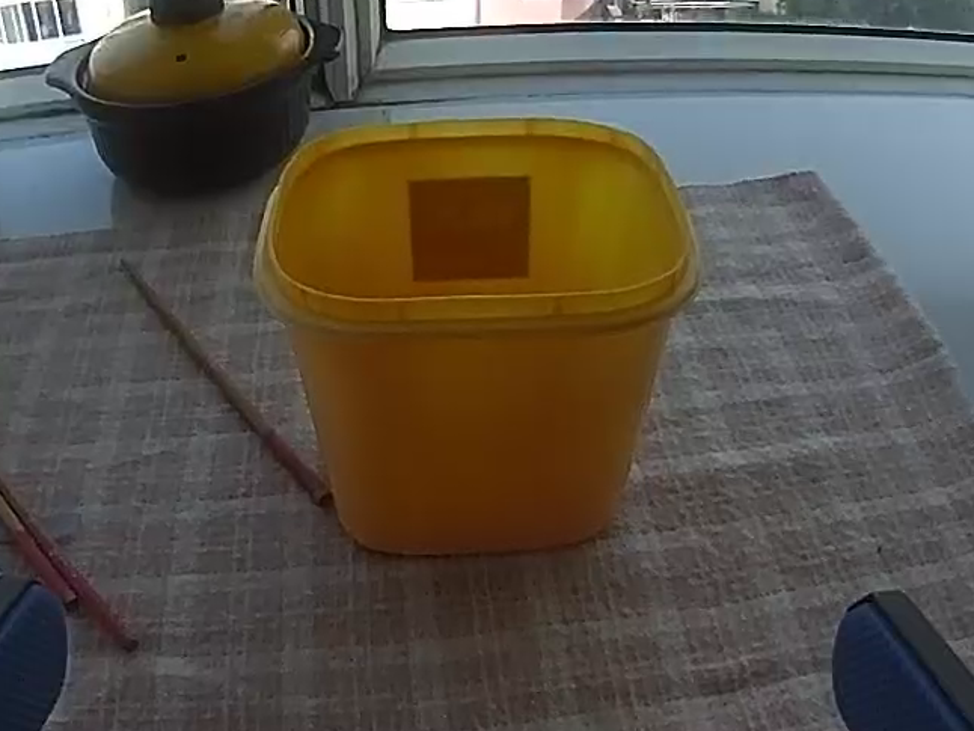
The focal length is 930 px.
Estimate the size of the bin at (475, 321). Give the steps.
Real span ≈ 17.0 cm
Opposite edges: (472, 121), (487, 552)
Span in pixels = √((487 − 472)² + (552 − 121)²) = 431 px
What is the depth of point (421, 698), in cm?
32.0
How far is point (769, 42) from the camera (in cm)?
72.3
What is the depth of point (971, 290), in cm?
49.8
